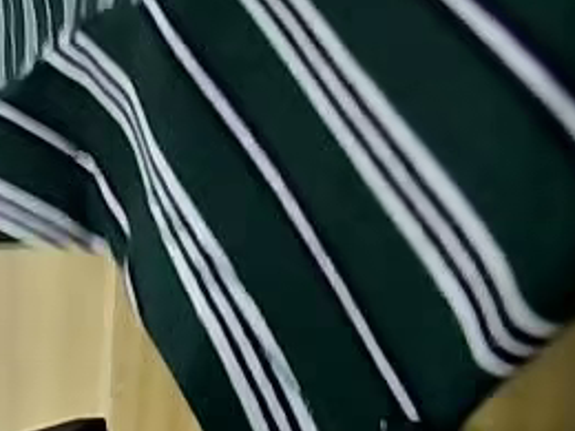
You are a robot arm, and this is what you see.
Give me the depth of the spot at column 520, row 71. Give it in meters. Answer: 0.090 m.
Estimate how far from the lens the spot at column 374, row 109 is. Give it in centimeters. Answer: 10.3 cm.
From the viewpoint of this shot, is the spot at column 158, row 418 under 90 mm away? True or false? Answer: False.
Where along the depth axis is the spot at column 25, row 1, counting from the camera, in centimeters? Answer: 20.7 cm.
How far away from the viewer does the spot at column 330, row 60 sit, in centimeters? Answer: 10.8 cm.
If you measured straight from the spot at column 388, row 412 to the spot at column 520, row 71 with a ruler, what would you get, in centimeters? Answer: 4.8 cm.
